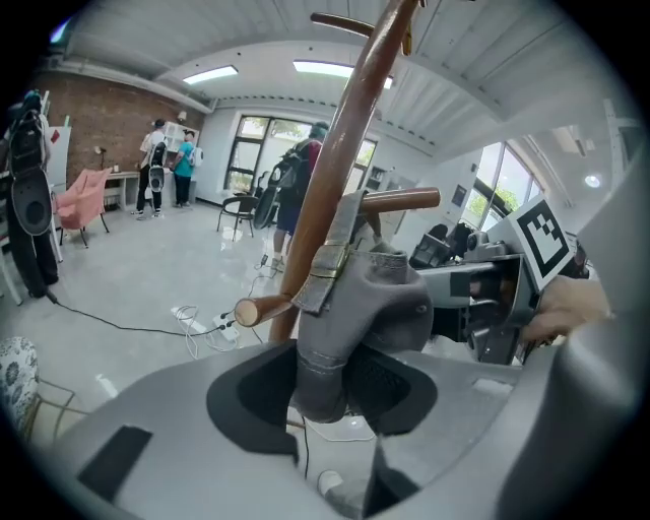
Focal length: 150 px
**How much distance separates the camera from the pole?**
About 0.12 meters

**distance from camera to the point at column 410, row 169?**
About 2.58 meters

